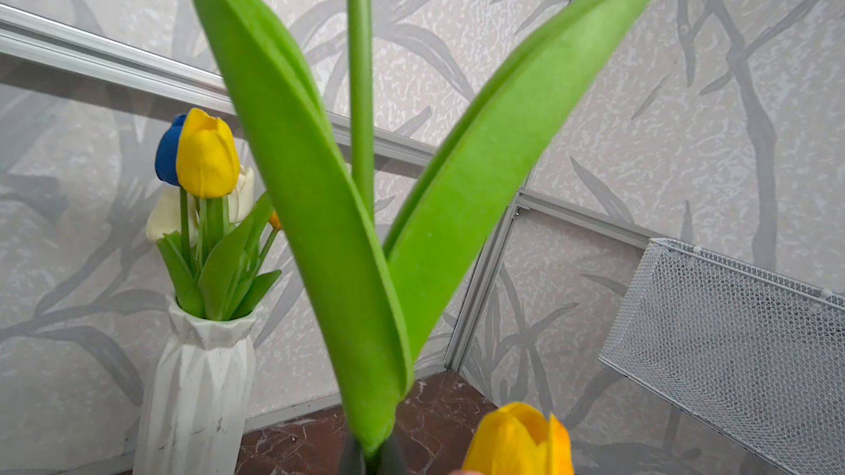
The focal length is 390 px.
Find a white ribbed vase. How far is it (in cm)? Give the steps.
Pixel: (198, 394)
Endpoints: (138, 438), (236, 457)
Apparent size = √((236 − 138)² + (457 − 438)²) = 100 px
Physical size ≈ 7.7 cm
Distance = focal length × physical size / apparent size = 390 × 7.7 / 100 = 30.0 cm
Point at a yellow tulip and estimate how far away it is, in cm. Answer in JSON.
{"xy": [206, 146], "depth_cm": 19.9}
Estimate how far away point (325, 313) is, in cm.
7.6
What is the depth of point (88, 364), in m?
0.40
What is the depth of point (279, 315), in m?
0.54
